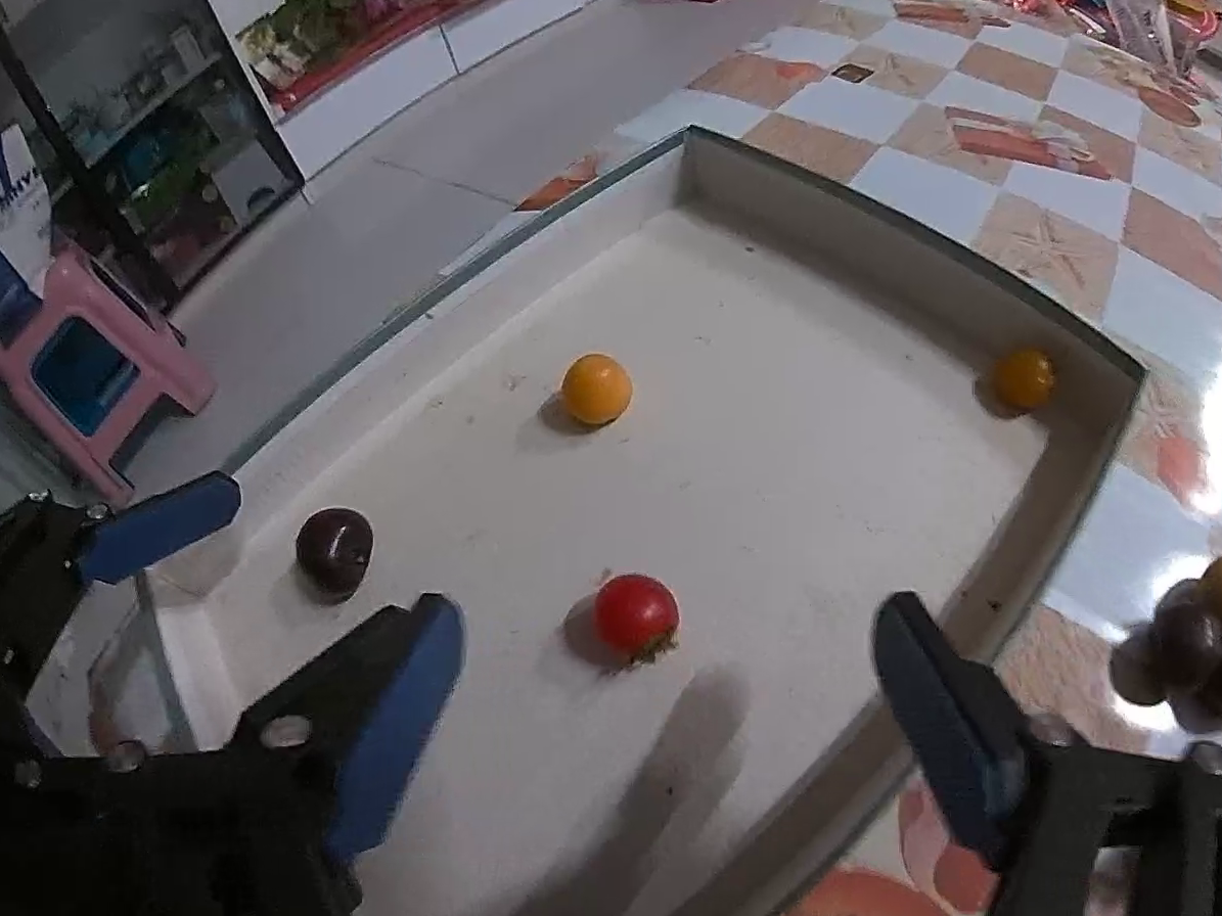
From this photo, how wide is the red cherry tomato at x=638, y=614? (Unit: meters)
0.021 meters

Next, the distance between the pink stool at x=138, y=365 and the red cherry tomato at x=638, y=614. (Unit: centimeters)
133.9 centimeters

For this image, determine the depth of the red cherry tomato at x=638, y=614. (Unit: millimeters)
151 millimeters

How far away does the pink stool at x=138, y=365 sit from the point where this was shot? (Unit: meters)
0.940 meters

